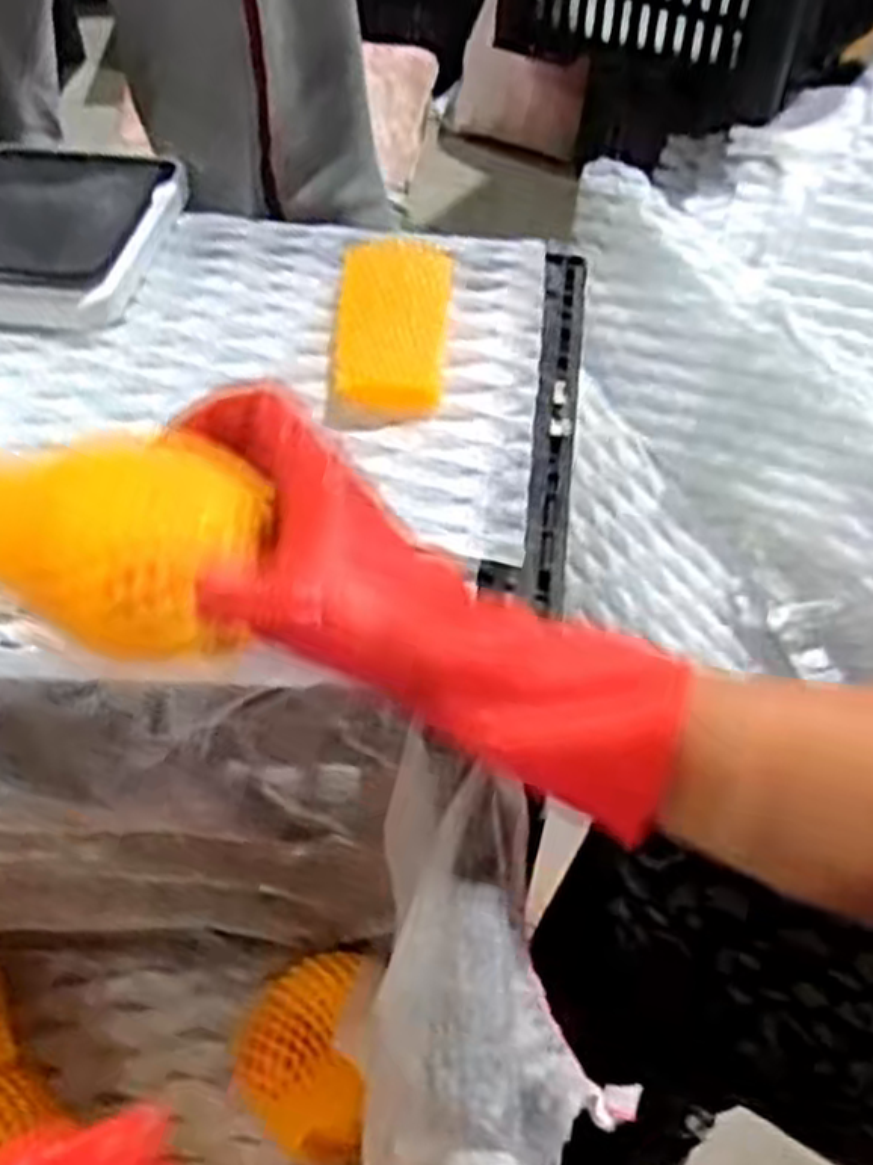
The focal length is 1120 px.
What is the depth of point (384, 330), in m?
0.625
